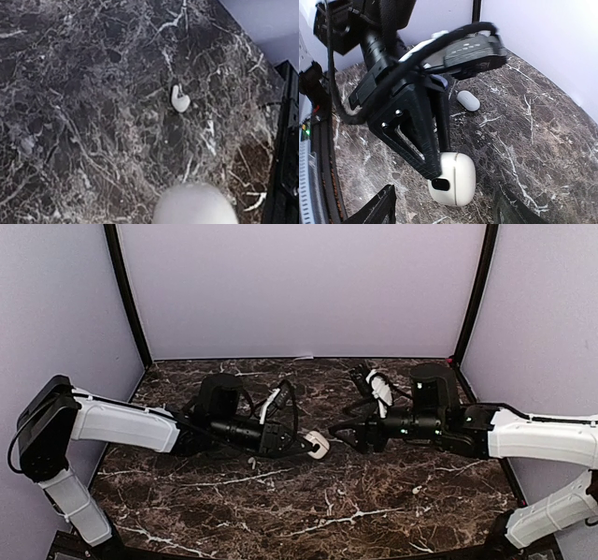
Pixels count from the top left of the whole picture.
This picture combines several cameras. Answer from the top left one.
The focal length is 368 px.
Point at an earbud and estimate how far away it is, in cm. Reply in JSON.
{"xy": [179, 96], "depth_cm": 37.8}
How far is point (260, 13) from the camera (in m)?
0.651
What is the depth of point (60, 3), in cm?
31.5
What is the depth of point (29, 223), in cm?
21.1
